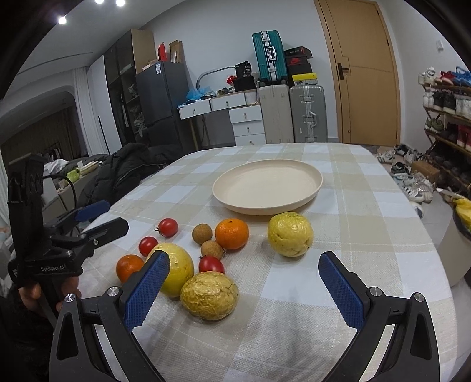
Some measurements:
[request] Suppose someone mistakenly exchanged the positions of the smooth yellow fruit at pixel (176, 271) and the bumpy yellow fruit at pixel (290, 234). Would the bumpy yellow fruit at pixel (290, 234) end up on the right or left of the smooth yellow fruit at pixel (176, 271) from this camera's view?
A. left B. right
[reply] A
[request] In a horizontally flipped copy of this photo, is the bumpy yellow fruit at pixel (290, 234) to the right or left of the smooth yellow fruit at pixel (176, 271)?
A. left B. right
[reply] A
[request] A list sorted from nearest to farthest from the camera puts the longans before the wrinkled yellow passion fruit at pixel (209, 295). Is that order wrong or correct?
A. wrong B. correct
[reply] A
